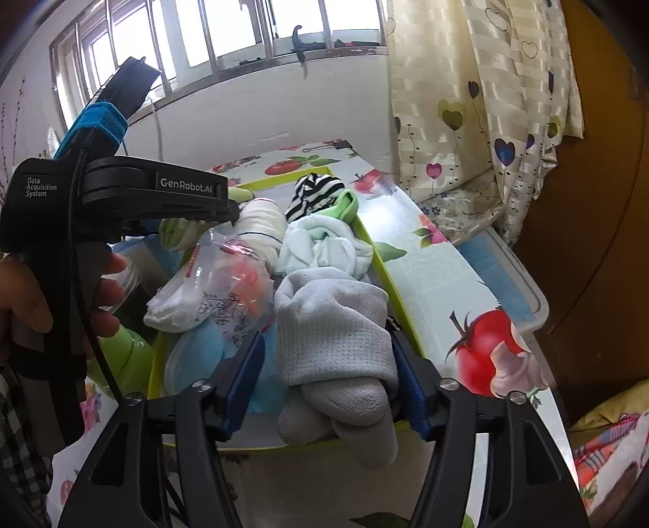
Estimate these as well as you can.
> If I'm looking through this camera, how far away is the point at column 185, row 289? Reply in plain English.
12.9 cm.
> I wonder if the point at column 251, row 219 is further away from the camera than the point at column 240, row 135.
no
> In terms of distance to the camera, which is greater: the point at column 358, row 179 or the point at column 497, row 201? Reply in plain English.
I'd go with the point at column 497, row 201.
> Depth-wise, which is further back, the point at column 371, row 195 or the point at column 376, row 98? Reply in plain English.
The farther one is the point at column 376, row 98.
